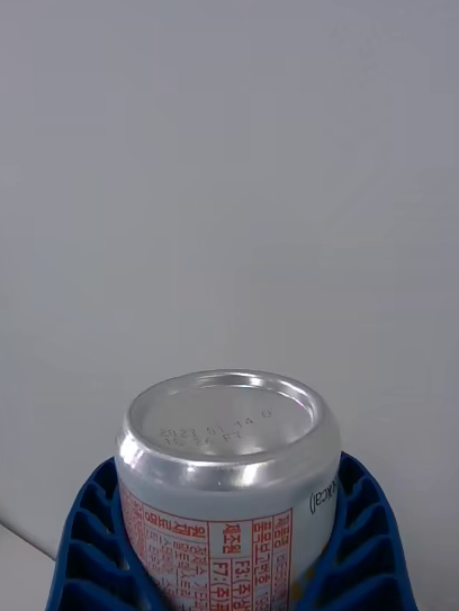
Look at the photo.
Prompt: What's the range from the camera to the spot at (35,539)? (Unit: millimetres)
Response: 557

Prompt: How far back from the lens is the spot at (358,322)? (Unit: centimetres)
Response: 23.7

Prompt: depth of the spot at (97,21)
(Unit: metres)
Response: 0.256

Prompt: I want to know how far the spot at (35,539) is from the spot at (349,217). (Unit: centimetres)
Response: 57.1

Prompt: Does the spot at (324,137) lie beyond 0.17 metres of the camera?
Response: Yes.

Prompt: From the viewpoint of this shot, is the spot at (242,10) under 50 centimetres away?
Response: Yes.

